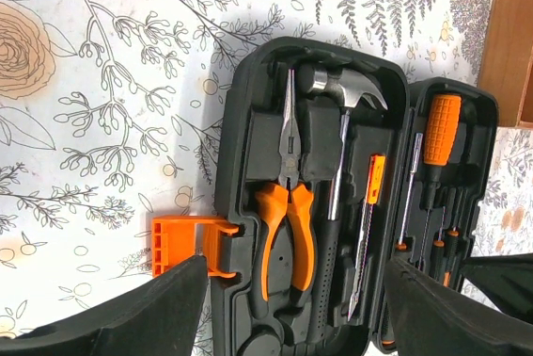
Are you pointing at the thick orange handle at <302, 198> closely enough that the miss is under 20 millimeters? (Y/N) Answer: N
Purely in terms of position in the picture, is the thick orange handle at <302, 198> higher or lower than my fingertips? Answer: higher
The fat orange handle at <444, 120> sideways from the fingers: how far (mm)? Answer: right by 128 millimeters
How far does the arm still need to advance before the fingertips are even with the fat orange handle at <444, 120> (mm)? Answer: approx. 188 millimeters
